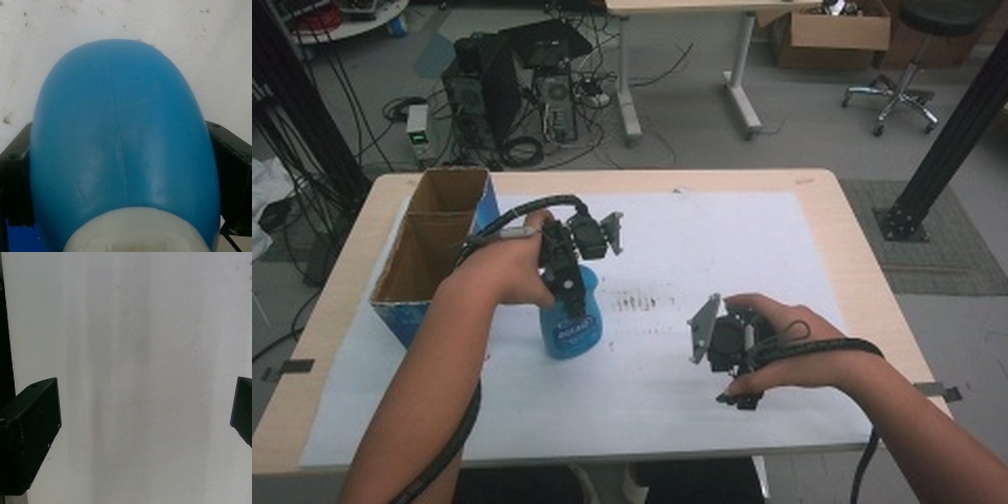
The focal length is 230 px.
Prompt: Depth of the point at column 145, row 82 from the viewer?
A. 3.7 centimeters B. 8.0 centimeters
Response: B. 8.0 centimeters

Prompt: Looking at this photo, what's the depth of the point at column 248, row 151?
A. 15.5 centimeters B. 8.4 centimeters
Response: B. 8.4 centimeters

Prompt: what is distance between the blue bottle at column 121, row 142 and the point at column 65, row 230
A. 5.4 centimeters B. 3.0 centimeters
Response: B. 3.0 centimeters

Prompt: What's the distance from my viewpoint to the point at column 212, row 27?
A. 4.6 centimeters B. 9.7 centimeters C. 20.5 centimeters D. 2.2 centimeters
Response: C. 20.5 centimeters

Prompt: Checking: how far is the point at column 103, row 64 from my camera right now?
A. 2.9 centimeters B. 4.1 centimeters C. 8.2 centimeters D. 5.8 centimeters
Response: C. 8.2 centimeters

